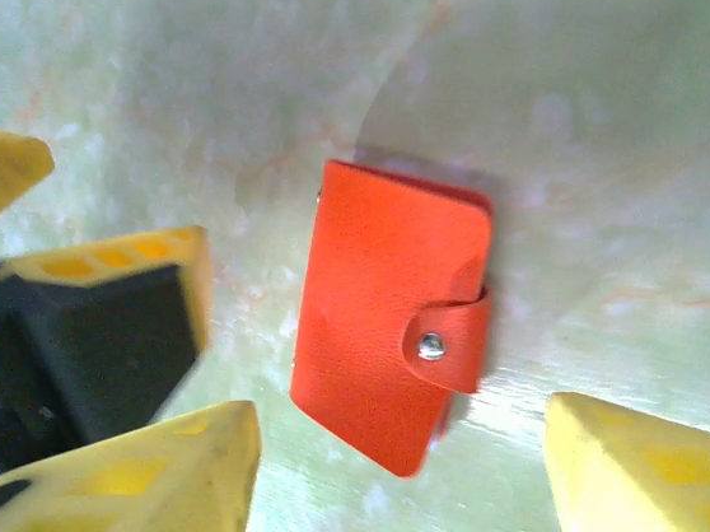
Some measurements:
Distance from the jaw tips to the card holder located at [396, 299] along the approach axis (centimetres)? Digits only. -> 8.4
